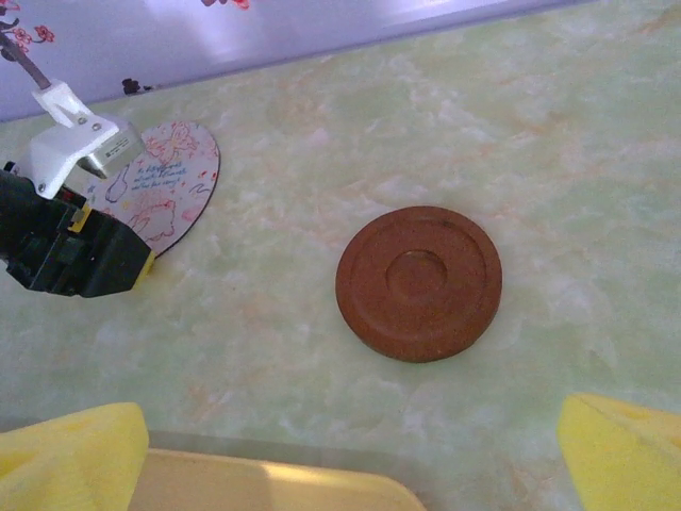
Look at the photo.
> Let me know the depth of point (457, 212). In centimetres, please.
29.9
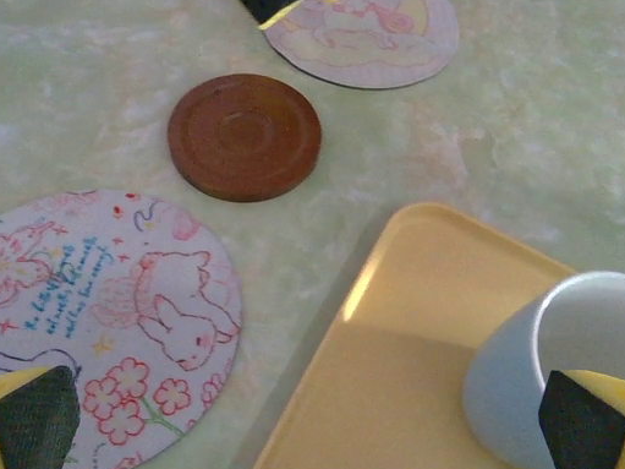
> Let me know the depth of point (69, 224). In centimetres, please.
30.3
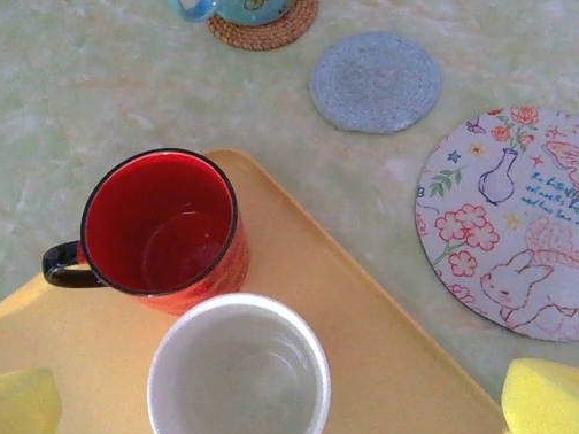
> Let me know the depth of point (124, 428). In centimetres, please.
28.3
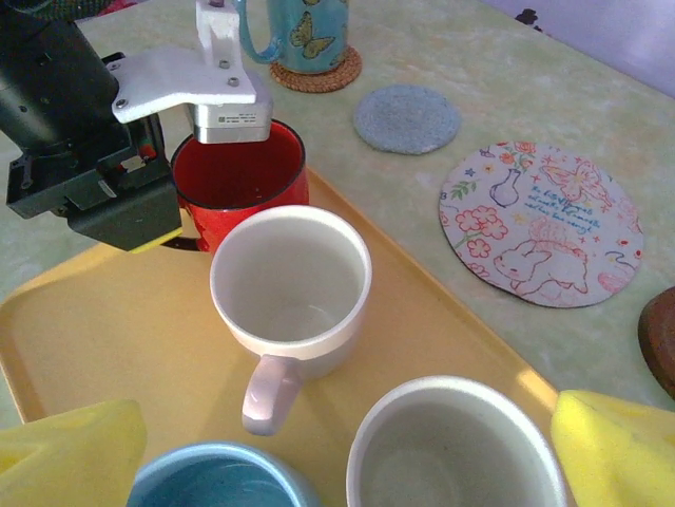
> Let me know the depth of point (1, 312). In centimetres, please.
29.1
